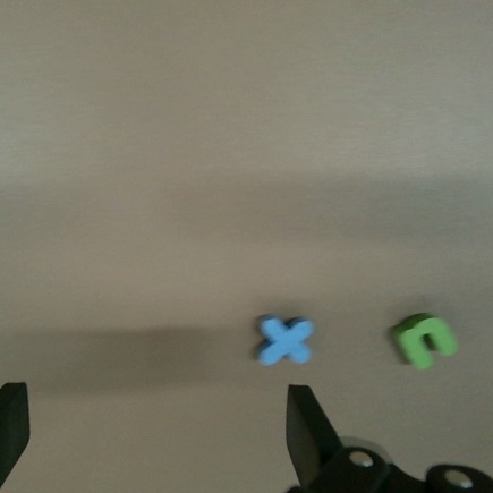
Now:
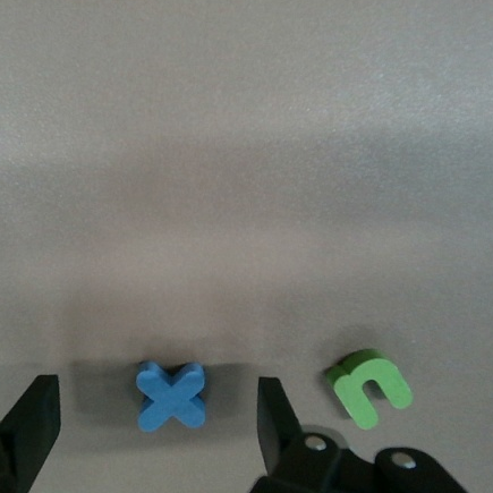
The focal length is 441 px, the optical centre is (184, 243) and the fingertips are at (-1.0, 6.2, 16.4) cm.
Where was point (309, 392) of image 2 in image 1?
[378, 343]
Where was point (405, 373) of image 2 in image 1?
[451, 330]
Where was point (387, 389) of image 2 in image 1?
[439, 339]
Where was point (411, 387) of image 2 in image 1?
[455, 340]
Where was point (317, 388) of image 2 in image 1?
[385, 340]
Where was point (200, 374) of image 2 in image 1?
[307, 324]
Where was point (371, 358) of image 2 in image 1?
[427, 318]
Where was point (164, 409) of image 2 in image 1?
[281, 348]
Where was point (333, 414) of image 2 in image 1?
[396, 361]
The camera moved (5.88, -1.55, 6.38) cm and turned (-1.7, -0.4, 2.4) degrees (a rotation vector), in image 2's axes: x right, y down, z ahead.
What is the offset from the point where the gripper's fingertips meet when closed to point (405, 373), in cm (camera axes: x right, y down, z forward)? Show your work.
Same point in image 1: (451, 330)
Lens distortion: small
Corrected for the turn = (451, 330) rotated by (1.7, 0.4, -2.4) degrees = (457, 306)
Disparity in y = 306 - 373 = -67 px
Pixels from centre = 306 - 243 = 63 px
Depth = (focal length * move down - pixels from centre * move ahead) / disparity = (441 * (-1.55) - 63 * 6.38) / (-67) = (-683.55 - 401.94) / (-67) = -1085.49 / (-67) = 16.2 cm
Right of the camera = (x - centre x) * depth / focal length = (405 - 184) * 16.2 / 441 = 8.1 cm
Down from the camera = (y - centre y) * depth / focal length = (373 - 243) * 16.2 / 441 = 4.8 cm
Offset = (right, down, depth) - fingertips = (8.1, 4.8, 16.2) - (-1.0, 6.2, 16.4) = (9.1, -1.4, -0.2) cm
Between the fingers? no
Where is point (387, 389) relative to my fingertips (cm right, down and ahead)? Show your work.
Same point in image 1: (439, 339)
Lens distortion: small
Corrected for the turn = (439, 339) rotated by (1.7, 0.4, -2.4) degrees = (445, 315)
Disparity in y = 315 - 389 = -74 px
Pixels from centre = 315 - 243 = 72 px
Depth = (focal length * move down - pixels from centre * move ahead) / disparity = (441 * (-1.55) - 72 * 6.38) / (-74) = (-683.55 - 459.36) / (-74) = -1142.91 / (-74) = 15.4 cm
Right of the camera = (x - centre x) * depth / focal length = (387 - 184) * 15.4 / 441 = 7.1 cm
Down from the camera = (y - centre y) * depth / focal length = (389 - 243) * 15.4 / 441 = 5.1 cm
Offset = (right, down, depth) - fingertips = (7.1, 5.1, 15.4) - (-1.0, 6.2, 16.4) = (8.1, -1.1, -1.0) cm
Between the fingers? no
